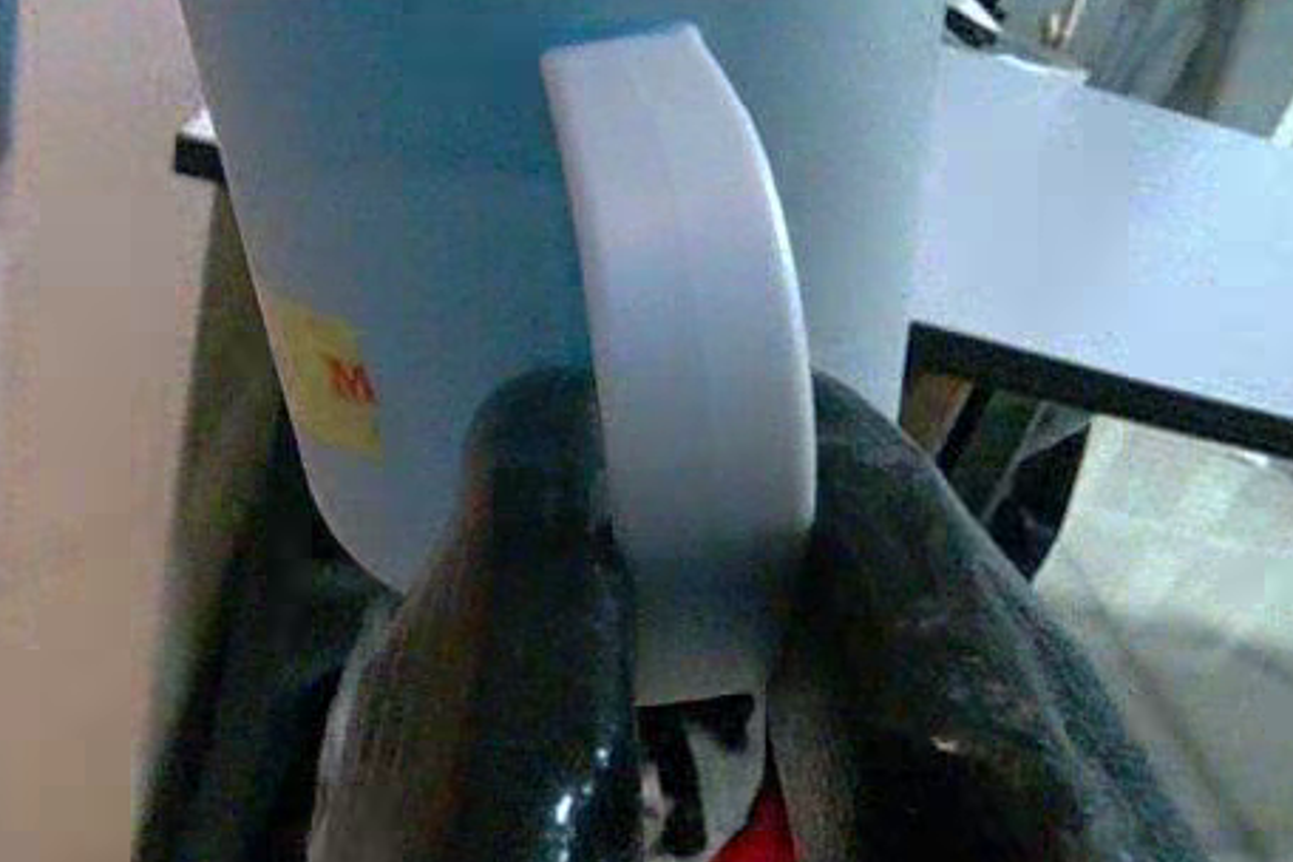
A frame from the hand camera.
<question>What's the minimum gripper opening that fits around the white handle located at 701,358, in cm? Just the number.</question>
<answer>1.3</answer>
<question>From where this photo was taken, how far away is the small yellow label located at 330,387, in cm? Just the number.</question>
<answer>12.1</answer>
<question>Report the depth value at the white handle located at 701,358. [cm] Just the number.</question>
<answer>6.8</answer>
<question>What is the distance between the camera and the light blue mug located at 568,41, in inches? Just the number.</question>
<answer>3.4</answer>
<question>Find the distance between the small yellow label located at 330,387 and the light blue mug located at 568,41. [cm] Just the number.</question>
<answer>5.2</answer>
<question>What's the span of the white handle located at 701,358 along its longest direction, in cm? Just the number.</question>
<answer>4.6</answer>
